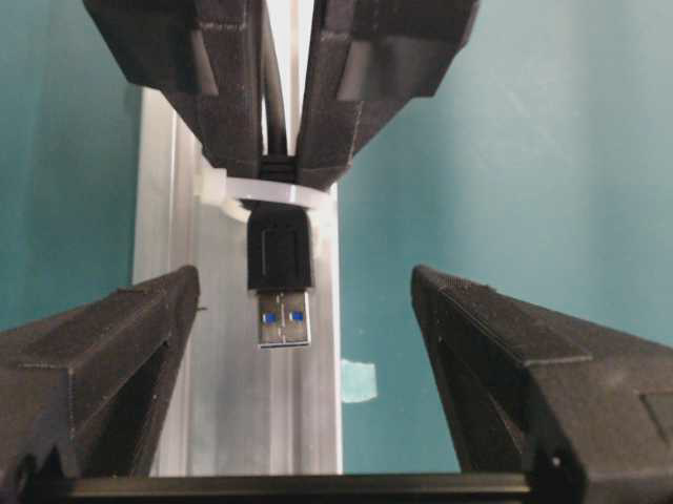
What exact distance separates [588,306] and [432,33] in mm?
146

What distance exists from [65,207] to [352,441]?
0.123 m

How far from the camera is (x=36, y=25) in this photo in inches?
9.58

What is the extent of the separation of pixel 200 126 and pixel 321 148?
0.080 feet

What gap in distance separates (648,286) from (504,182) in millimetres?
58

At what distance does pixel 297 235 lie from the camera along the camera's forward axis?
0.150m

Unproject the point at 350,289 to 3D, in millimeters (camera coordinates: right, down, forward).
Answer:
(9, 14, 220)

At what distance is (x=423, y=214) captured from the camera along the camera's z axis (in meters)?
0.227

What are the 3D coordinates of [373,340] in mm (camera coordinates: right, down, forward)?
(16, 30, 216)

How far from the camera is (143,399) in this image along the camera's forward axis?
0.126m

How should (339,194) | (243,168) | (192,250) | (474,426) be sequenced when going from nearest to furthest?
(474,426) < (243,168) < (192,250) < (339,194)

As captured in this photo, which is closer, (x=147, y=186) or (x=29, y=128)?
(x=147, y=186)

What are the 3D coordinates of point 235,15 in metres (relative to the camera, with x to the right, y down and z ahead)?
(-0.014, -0.036, 0.102)

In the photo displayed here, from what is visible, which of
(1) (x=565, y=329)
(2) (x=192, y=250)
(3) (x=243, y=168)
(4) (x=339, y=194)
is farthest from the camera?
(4) (x=339, y=194)

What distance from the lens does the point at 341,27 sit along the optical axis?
10.3 cm

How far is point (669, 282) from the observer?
0.221 m

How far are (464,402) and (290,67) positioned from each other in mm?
129

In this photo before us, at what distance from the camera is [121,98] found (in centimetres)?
23.7

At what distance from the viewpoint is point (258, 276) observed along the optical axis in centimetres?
14.7

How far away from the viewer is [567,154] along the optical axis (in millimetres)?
232

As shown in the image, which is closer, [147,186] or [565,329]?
[565,329]

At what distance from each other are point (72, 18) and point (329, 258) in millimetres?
135

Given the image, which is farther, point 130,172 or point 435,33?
point 130,172
